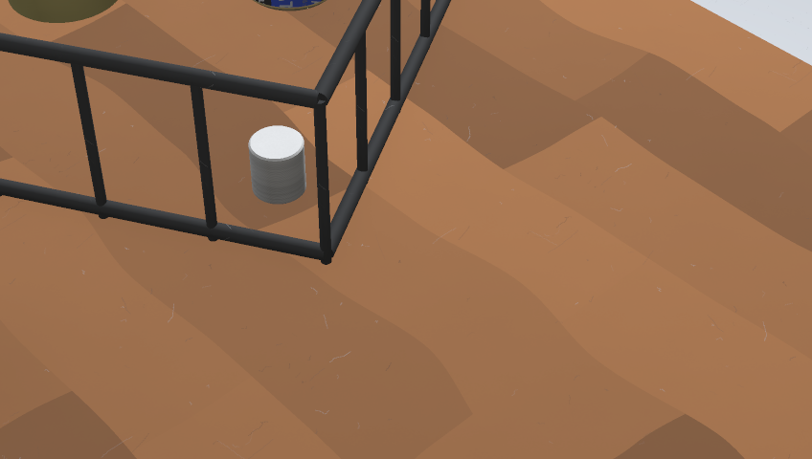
Input: Say the depth of the cylinder located at [278, 164]. Give it in inches.
Output: 24.7
Input: I want to know how far point [267, 185] is from the camera. Give it in inches.
Output: 25.1
Input: If you measured straight from point [293, 186] to the cylinder located at [278, 164] with a ruler, what would you get? Give it in inches.
Output: 0.6
Input: Where along the depth axis is point [293, 186], counting from the camera? Give it in inches.
Output: 25.2
Input: Please verify whether the lens is less than 10 in from point [66, 192]. (Y/N)
Output: N
